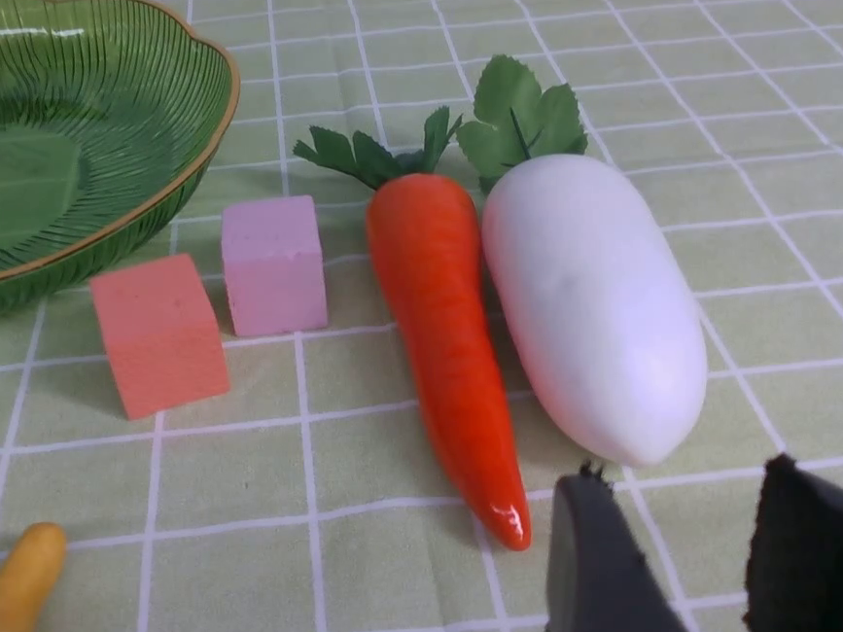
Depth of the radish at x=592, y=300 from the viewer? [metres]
0.275
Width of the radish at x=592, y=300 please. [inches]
2.4
